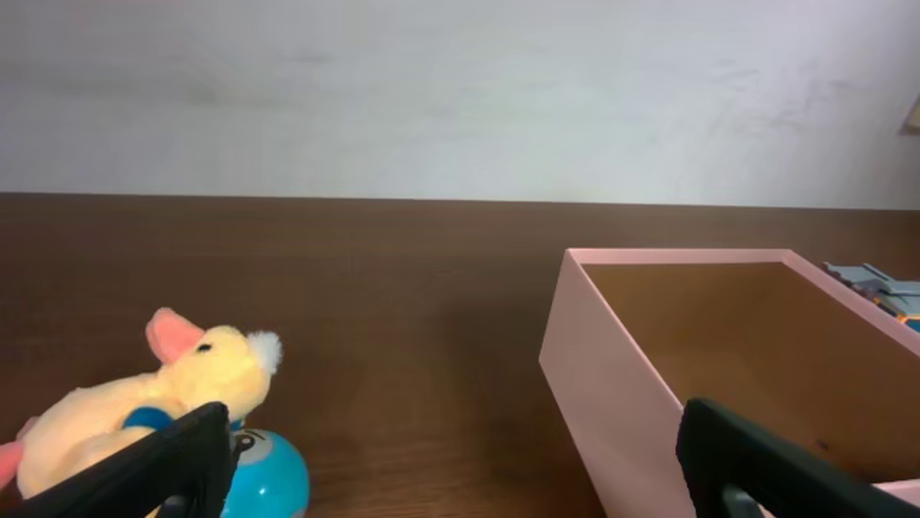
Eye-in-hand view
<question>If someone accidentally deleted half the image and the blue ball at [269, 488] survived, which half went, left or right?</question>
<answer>right</answer>
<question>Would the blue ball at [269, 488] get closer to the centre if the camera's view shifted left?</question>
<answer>yes</answer>
